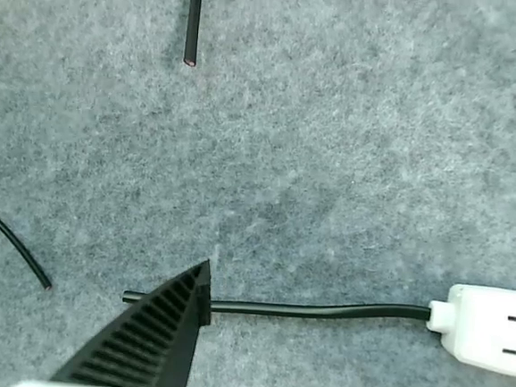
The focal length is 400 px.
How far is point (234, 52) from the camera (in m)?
0.182
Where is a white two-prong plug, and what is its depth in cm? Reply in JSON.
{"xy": [475, 322], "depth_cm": 14.7}
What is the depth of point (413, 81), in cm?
16.8
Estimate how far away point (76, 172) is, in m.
0.194
